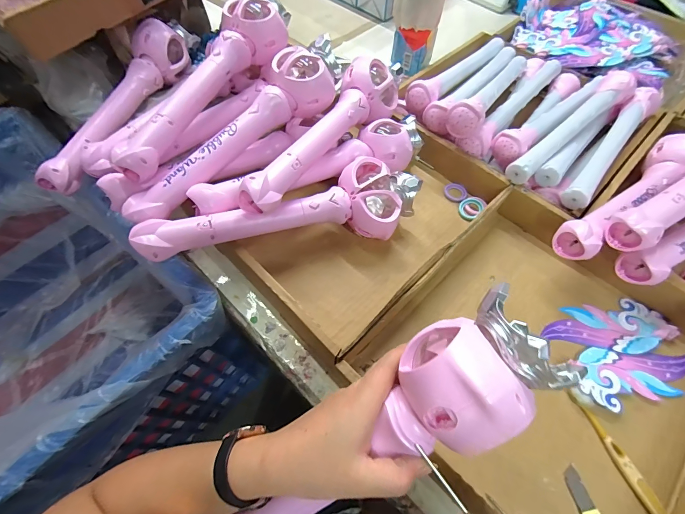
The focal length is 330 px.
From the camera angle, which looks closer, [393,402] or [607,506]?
[393,402]

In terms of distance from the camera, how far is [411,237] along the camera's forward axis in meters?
0.497

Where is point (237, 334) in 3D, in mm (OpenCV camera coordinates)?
(-177, 130, 547)

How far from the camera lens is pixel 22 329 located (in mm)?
828

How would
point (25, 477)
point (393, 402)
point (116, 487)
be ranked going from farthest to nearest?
point (25, 477)
point (116, 487)
point (393, 402)

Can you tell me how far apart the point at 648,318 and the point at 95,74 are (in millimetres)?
894

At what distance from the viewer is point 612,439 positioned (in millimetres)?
360

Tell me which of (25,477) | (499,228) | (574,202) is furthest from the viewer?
(499,228)

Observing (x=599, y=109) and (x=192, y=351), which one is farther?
(x=599, y=109)

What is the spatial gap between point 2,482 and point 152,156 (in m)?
0.374

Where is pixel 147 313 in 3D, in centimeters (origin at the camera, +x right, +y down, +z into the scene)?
(-50.0, 14.4, 83.4)

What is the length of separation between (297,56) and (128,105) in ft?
0.980

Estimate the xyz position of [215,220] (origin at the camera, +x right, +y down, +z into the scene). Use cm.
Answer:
(-15.5, -4.5, 39.5)

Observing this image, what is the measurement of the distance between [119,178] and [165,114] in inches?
4.00

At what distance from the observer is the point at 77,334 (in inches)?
31.50

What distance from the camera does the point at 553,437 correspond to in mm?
360

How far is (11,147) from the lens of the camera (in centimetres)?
60.0

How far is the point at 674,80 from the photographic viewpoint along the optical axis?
648mm

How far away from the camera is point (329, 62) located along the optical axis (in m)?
0.478

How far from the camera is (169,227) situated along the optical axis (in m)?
0.376

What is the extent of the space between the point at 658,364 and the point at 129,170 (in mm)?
700

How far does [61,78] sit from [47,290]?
58.2 cm

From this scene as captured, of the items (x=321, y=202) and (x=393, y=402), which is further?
(x=321, y=202)
